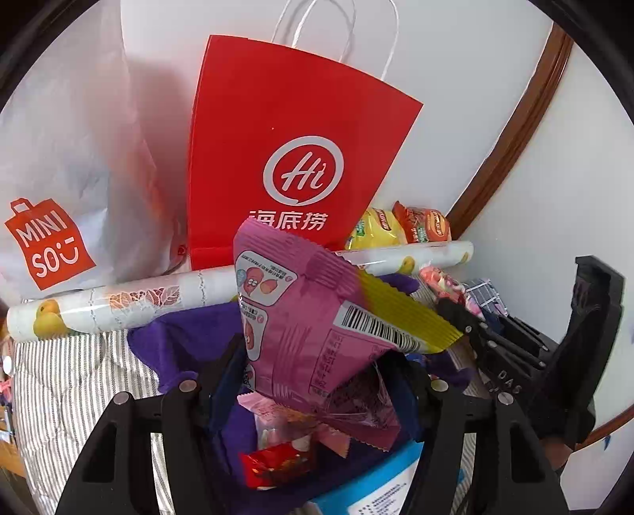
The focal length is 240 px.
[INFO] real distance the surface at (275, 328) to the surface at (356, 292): 1.3 inches
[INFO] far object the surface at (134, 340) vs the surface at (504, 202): the surface at (504, 202)
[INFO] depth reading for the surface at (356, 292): 3.2 inches
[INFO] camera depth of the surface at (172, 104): 7.6 inches
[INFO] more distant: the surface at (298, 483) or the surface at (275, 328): the surface at (298, 483)
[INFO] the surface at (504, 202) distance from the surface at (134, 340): 32.6 inches
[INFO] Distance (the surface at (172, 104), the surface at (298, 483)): 16.1 inches
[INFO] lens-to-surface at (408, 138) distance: 14.6 inches
